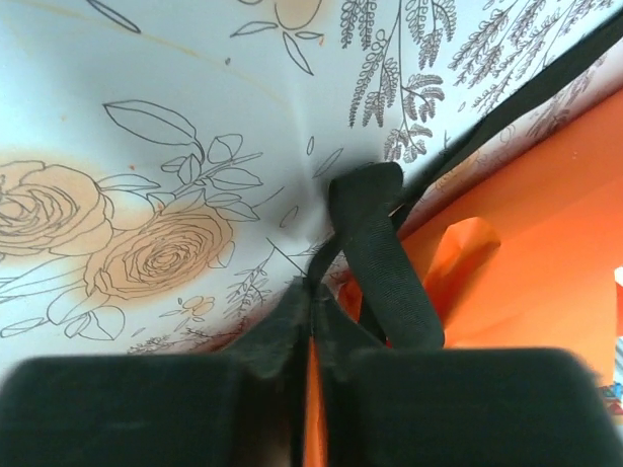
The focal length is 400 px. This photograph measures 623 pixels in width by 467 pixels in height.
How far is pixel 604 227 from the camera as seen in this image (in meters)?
0.188

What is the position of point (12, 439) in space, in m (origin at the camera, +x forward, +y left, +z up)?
(0.029, 0.023, -0.016)

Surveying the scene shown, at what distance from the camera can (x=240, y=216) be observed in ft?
0.398

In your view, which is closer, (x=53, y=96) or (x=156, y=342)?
(x=53, y=96)

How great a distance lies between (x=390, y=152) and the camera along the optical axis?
143mm

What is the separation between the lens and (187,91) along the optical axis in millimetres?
77

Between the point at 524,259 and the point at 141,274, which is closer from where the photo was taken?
the point at 141,274

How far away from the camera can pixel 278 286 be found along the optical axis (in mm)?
185

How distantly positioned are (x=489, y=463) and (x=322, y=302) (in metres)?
0.087

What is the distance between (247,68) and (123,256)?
6.0cm

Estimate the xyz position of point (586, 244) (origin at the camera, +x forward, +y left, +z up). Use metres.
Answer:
(0.190, -0.131, -0.005)

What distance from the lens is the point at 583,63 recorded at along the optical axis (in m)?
0.171

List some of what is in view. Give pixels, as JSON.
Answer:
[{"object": "ribbon strand", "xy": [382, 254]}]

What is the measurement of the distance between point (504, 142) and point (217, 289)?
15.8 cm

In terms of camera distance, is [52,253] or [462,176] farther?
[462,176]

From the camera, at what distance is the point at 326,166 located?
0.415ft

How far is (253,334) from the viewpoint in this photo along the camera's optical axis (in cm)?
9.2
